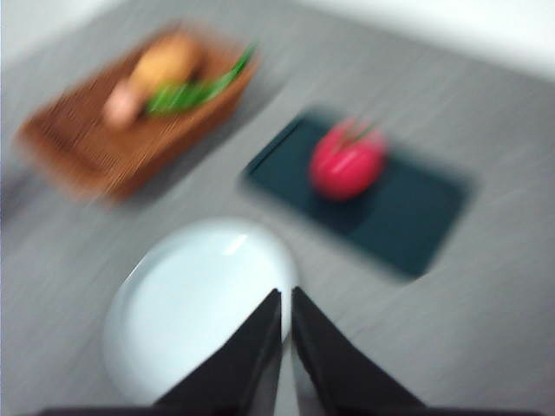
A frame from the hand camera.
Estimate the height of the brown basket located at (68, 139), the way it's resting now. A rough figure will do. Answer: 0.07m
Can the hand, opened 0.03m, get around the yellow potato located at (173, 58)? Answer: no
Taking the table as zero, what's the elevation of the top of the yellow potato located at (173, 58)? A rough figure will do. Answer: 0.08m
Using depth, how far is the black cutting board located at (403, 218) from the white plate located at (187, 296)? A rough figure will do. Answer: 0.27m
